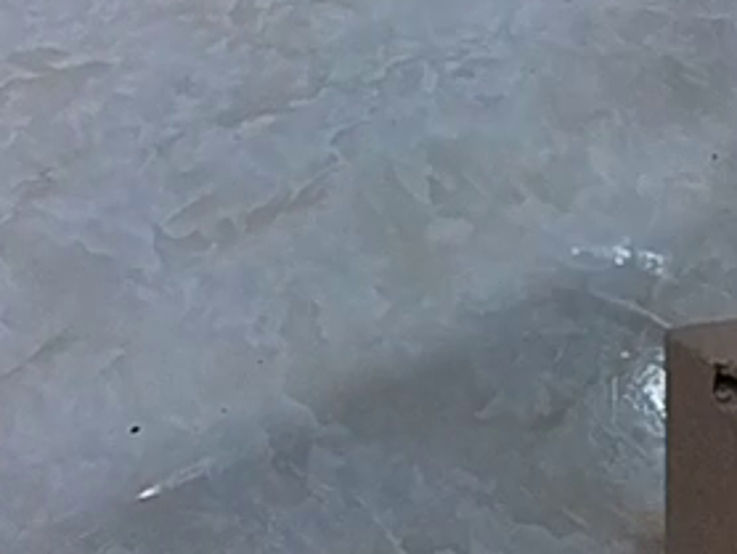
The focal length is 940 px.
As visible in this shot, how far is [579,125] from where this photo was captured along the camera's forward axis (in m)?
0.40

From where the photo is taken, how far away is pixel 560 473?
1.019 feet

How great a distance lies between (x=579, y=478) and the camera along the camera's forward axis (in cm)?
30.9

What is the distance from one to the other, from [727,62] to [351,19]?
0.602 feet

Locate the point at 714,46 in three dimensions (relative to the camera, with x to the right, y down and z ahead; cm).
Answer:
(16.8, -11.5, 43.0)

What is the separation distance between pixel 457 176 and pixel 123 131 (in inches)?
5.53

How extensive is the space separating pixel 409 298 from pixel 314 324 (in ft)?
0.12

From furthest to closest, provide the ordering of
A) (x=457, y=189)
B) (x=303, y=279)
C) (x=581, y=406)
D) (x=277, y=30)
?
(x=277, y=30)
(x=457, y=189)
(x=303, y=279)
(x=581, y=406)

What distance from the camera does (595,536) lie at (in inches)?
11.76

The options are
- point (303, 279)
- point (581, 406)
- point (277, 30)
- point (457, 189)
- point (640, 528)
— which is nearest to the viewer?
point (640, 528)

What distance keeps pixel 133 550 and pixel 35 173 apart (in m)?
0.16

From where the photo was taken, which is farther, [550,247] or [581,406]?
[550,247]

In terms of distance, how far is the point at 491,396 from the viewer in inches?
12.81

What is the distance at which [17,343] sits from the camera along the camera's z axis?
12.88 inches

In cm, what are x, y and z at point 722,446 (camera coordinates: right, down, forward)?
(6.9, 3.4, 17.3)

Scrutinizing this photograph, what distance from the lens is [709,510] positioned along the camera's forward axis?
18.0 cm

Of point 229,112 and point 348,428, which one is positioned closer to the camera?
point 348,428

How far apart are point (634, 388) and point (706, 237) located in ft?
0.27

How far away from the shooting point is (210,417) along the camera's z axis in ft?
1.04

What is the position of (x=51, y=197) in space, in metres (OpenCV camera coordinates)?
(-0.127, -0.031, 0.361)

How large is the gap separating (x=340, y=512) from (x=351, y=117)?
169 millimetres

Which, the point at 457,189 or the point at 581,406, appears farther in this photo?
the point at 457,189

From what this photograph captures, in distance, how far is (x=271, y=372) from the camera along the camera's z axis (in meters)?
0.33
